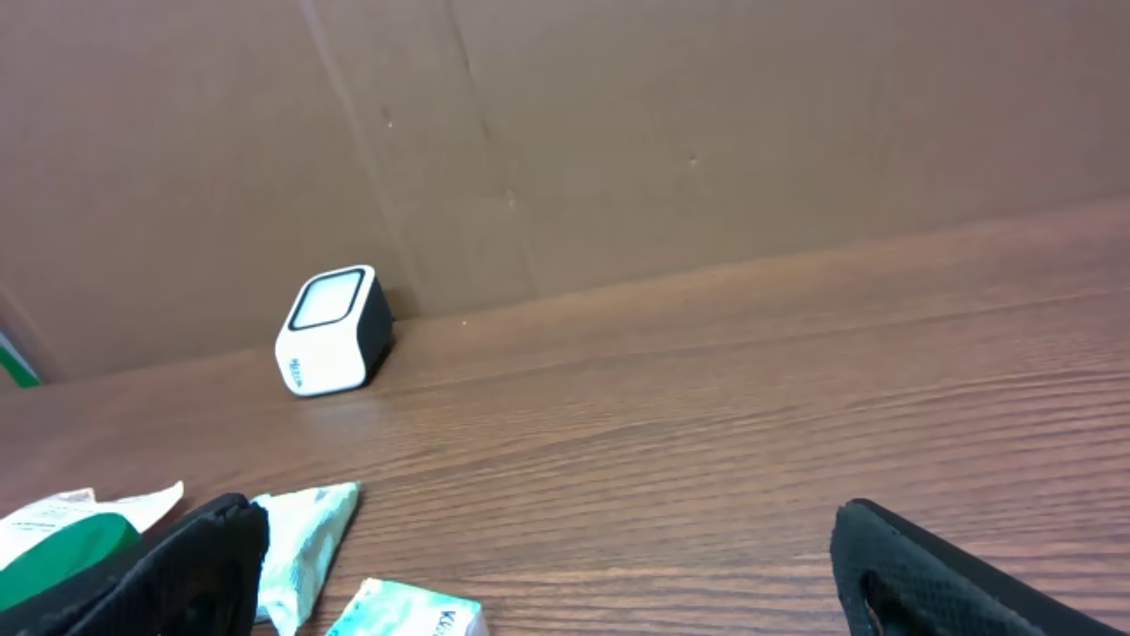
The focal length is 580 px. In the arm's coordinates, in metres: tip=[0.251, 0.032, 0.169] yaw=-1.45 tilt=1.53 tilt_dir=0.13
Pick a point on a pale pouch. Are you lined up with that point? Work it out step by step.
Pale pouch: pixel (308, 513)
Where the gripper would land, going straight down: below the picture
Offset right in the picture ≈ -0.215 m
Offset up in the picture ≈ 0.206 m
Picture right, in the arm's axes = (cos(yaw), sin(yaw)) = (cos(-1.45), sin(-1.45)) = (0.121, -0.993)
Picture up, in the arm's axes = (-sin(yaw), cos(yaw)) = (0.993, 0.121)
Move = offset right × picture right + offset up × picture up = -0.215 × (0.121, -0.993) + 0.206 × (0.993, 0.121) = (0.179, 0.238) m
New position = tip + move = (0.251, 0.032) + (0.179, 0.238) = (0.430, 0.270) m
Distance to move = √(0.179² + 0.238²) = 0.298 m
Lined up (within 0.02 m)? 0.298 ≥ 0.02, so no
